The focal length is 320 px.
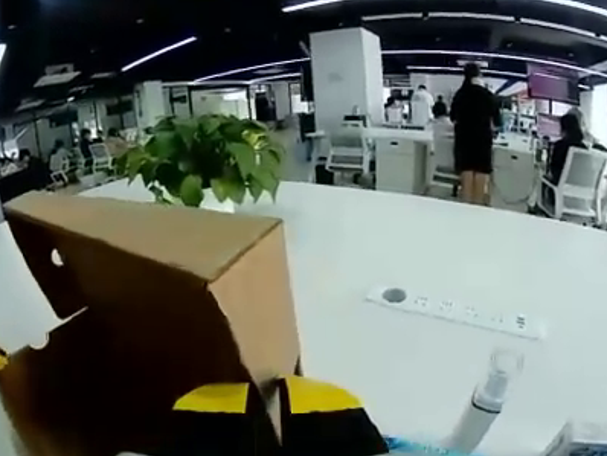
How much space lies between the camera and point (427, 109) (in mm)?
5014

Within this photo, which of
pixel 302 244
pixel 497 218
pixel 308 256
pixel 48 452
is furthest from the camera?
pixel 497 218

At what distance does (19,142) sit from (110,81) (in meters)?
2.282

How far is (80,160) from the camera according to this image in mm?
4945

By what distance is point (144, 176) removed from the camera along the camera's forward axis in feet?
2.018

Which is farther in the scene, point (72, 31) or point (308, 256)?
point (72, 31)

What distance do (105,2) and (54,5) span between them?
64.6cm

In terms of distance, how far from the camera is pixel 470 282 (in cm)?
50.1

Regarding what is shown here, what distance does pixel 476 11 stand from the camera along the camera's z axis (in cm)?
345.5

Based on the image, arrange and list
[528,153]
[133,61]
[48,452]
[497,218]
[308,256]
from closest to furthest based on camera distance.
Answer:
[48,452] → [308,256] → [497,218] → [528,153] → [133,61]

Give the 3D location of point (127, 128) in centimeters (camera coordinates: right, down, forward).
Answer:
(-352.7, -206.6, 560.8)

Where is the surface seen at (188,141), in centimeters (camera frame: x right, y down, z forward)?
(-21.7, -16.9, 57.1)

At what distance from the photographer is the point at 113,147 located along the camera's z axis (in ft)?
15.961

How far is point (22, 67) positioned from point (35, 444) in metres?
6.056

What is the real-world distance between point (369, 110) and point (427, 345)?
5268 mm

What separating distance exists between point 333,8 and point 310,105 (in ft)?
6.210

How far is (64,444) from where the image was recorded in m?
0.206

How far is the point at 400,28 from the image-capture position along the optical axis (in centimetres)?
477.3

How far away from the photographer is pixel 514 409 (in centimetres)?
25.2

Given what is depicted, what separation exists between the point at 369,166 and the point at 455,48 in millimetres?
4039

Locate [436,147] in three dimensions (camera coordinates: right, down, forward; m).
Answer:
(1.304, -0.779, 2.861)

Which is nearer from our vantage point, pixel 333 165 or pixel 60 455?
pixel 60 455

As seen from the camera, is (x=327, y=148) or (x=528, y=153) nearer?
(x=528, y=153)
